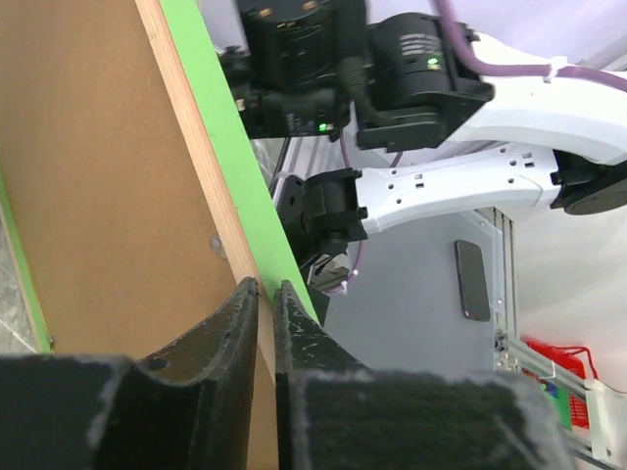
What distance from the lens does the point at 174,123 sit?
164 millimetres

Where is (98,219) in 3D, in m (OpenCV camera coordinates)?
(-0.125, -0.009, 0.237)

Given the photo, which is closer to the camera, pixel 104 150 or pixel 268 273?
pixel 268 273

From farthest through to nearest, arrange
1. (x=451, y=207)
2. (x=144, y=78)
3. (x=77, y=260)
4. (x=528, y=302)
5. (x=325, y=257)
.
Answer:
1. (x=528, y=302)
2. (x=325, y=257)
3. (x=451, y=207)
4. (x=77, y=260)
5. (x=144, y=78)

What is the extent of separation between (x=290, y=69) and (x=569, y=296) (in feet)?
5.19

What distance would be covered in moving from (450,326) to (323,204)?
1.295ft

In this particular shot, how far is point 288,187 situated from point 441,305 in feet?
1.12

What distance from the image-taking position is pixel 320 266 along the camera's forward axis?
559mm

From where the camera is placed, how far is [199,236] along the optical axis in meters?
0.17

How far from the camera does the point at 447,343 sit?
716 mm

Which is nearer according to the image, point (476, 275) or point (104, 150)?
point (104, 150)

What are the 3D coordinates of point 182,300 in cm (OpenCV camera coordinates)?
(-5.8, 2.9, 18.4)

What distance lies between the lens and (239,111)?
0.27 metres

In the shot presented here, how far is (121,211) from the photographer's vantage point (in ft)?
0.70

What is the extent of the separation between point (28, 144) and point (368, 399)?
0.37 meters

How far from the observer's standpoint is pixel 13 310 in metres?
0.37

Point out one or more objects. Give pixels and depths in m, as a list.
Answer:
- brown backing board (95, 176): 0.230 m

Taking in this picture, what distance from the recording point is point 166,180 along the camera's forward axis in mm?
177
